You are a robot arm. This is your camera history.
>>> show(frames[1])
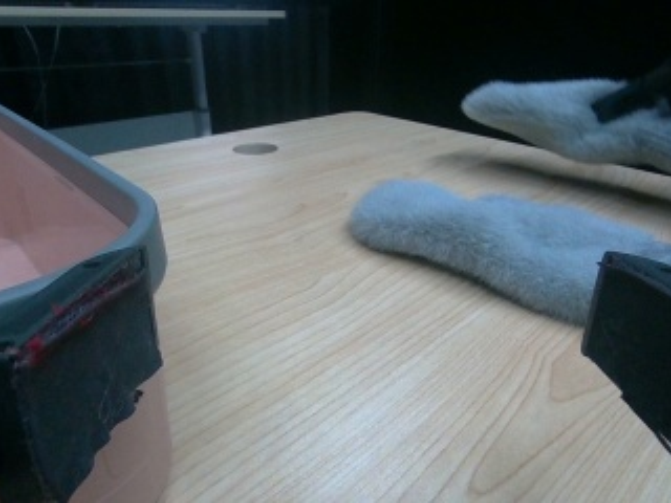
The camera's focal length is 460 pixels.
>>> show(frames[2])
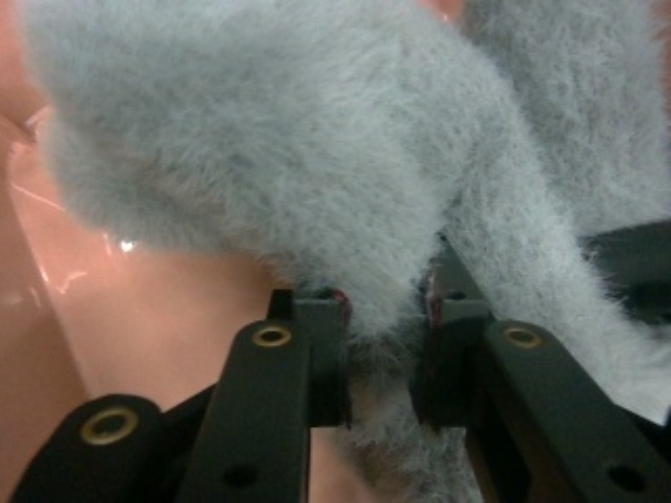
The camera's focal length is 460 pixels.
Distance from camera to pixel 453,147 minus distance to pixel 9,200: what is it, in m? -0.058m
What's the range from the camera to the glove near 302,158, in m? 0.082m
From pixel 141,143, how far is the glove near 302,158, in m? 0.029m
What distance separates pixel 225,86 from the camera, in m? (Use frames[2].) 0.080m
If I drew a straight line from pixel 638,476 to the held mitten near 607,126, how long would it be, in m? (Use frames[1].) 0.292m
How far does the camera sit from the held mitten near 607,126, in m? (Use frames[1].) 0.357m
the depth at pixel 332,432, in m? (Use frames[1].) 0.164m
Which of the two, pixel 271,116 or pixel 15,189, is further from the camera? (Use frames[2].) pixel 15,189
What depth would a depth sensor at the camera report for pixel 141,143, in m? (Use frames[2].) 0.082m
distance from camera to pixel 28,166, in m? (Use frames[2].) 0.151m
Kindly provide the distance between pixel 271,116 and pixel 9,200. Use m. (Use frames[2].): 0.116m
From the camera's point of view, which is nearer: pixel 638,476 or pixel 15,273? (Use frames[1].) pixel 638,476
